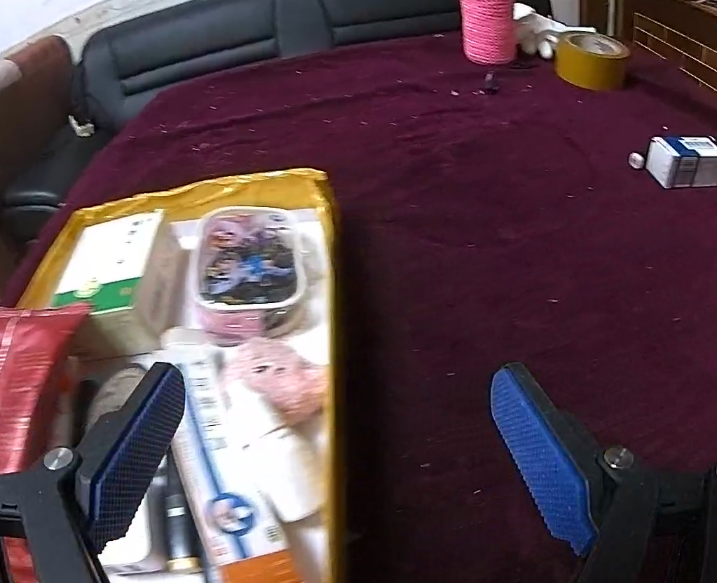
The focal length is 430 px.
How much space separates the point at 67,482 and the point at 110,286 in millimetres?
198

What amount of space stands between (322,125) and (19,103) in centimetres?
137.6

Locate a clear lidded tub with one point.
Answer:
[250, 268]

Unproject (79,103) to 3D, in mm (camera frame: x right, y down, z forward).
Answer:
(-1086, -707, 1301)

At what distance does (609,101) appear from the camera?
43.3 centimetres

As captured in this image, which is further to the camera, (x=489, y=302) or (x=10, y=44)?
(x=10, y=44)

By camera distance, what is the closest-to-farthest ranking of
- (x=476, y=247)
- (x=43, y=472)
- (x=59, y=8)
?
1. (x=43, y=472)
2. (x=476, y=247)
3. (x=59, y=8)

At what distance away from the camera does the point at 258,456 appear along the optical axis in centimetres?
16.5

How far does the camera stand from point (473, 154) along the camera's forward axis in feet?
1.220

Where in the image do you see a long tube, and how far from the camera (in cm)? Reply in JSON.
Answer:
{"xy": [229, 485], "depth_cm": 15.7}

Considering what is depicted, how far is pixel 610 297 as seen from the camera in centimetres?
24.0

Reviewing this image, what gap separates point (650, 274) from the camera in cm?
24.6

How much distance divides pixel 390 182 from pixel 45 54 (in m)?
1.717

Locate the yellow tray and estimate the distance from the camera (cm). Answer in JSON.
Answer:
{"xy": [334, 310], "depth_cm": 21.4}

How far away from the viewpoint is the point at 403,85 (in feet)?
1.663

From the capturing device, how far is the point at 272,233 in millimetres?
275

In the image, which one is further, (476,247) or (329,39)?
(329,39)

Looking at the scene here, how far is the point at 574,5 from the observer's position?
148.6cm

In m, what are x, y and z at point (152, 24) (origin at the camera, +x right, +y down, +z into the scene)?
(-0.754, -0.964, 1.223)

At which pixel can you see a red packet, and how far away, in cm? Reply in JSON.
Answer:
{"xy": [12, 394], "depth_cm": 16.9}

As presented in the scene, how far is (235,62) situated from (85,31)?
0.800m
